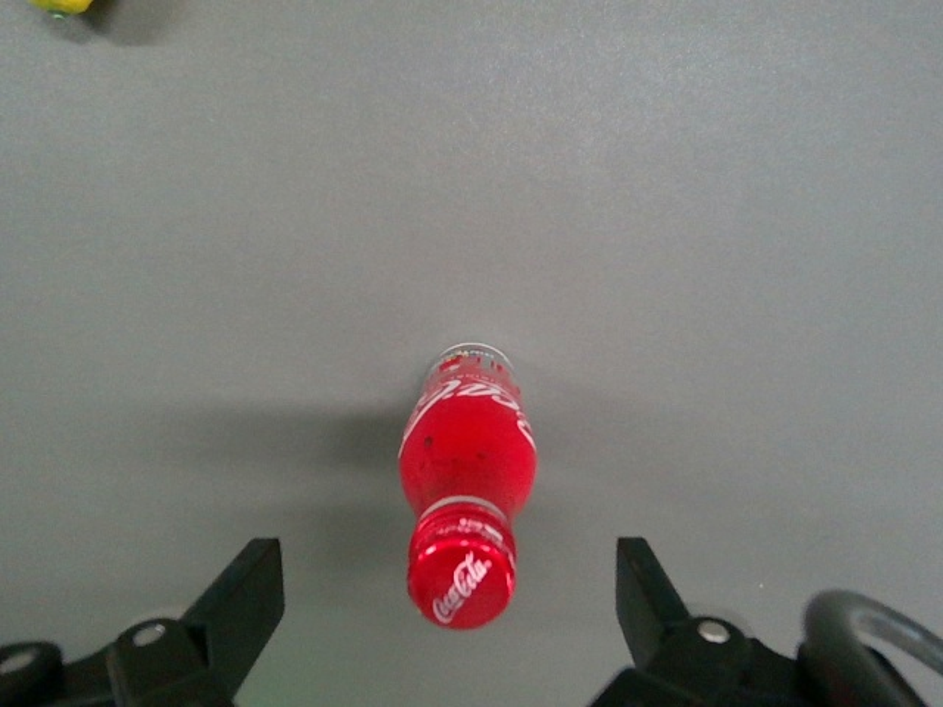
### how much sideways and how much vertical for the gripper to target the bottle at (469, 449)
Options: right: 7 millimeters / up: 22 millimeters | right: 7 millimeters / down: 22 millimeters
right: 7 millimeters / up: 22 millimeters

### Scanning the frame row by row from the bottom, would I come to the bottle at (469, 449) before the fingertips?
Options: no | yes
no

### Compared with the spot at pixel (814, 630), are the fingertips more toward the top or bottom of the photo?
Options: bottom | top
top

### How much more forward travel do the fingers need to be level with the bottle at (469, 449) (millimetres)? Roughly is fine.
19 millimeters

